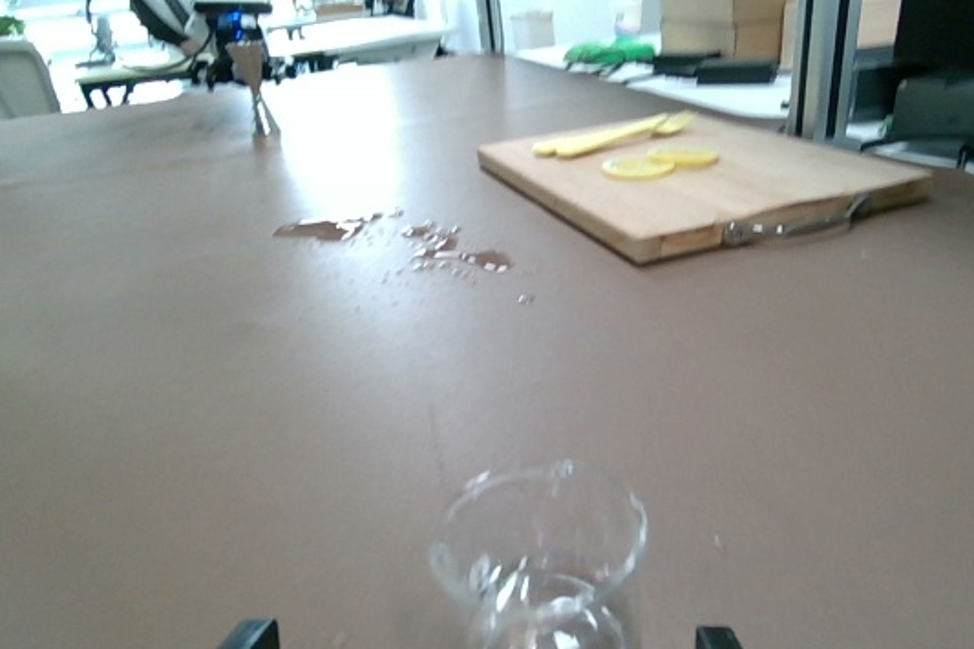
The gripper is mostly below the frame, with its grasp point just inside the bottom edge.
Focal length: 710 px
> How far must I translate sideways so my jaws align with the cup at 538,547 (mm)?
11 mm right
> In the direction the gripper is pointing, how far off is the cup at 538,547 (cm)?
7.5 cm
